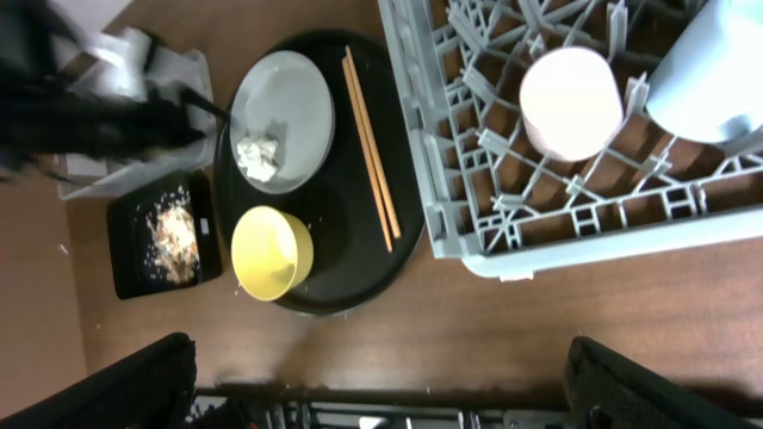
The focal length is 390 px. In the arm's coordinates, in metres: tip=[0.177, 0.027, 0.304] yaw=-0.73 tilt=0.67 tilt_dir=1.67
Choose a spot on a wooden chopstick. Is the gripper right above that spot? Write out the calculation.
Wooden chopstick: at (346, 61)
Spot straight below the gripper: (543, 253)
Error right in the image ≈ -0.227 m
Error up in the image ≈ 0.222 m
Image right, in the arm's axes = (cos(yaw), sin(yaw)) = (cos(-0.73), sin(-0.73)) = (0.745, -0.667)
Image up, in the arm's axes = (-sin(yaw), cos(yaw)) = (0.667, 0.745)
Move = error right * image right + error up * image up = -0.227 * (0.745, -0.667) + 0.222 * (0.667, 0.745) = (-0.021, 0.317) m
Target = tip + move = (0.177, 0.027) + (-0.021, 0.317) = (0.156, 0.344) m
Length of the move = sqrt((-0.021)^2 + 0.317^2) = 0.318 m
Lined up (within 0.02 m)? 0.318 >= 0.02, so no
